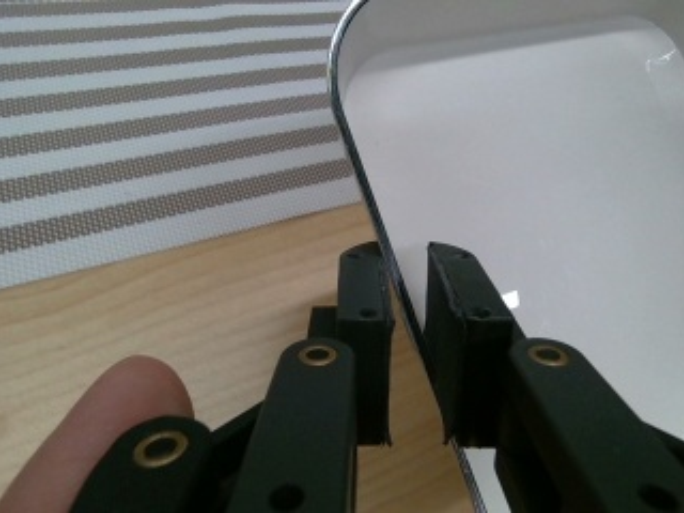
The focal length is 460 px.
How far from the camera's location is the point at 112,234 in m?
0.179

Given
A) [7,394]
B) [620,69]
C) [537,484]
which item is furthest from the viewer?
[620,69]

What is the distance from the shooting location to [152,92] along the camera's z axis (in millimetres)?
221

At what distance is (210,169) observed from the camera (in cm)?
20.4

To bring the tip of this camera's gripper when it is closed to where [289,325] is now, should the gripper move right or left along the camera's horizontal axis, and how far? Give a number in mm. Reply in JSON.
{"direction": "left", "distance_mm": 35}

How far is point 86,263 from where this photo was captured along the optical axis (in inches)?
6.74

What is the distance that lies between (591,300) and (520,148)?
0.057 meters

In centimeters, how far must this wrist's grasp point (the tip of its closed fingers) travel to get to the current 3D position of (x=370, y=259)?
1.7

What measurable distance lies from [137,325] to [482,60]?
0.505 feet

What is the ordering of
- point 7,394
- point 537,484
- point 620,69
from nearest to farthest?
point 537,484 < point 7,394 < point 620,69

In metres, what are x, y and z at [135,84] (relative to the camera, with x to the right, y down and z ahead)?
(-0.097, -0.082, 0.222)

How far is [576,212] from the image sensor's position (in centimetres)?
15.8

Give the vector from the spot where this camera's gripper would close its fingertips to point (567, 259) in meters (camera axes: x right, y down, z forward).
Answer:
(0.061, -0.005, 0.041)

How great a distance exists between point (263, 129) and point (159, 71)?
0.061 metres

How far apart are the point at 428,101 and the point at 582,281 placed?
0.080 meters

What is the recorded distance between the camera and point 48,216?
0.178 meters

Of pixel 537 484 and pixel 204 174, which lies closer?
pixel 537 484

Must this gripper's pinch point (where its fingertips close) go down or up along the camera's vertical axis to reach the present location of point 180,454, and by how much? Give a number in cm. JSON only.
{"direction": "down", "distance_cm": 1.7}

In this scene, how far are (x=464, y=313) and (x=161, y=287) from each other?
0.426ft

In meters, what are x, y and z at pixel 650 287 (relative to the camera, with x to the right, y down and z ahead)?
(0.109, 0.011, 0.158)

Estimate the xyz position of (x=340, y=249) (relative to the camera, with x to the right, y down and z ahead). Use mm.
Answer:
(0, -3, 196)

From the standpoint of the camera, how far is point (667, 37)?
17.5 centimetres

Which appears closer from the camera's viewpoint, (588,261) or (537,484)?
(537,484)

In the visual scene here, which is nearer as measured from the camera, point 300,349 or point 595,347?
point 300,349

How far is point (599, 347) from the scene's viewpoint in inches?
5.77

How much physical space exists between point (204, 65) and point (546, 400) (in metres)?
0.235

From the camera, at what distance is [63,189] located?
185 mm
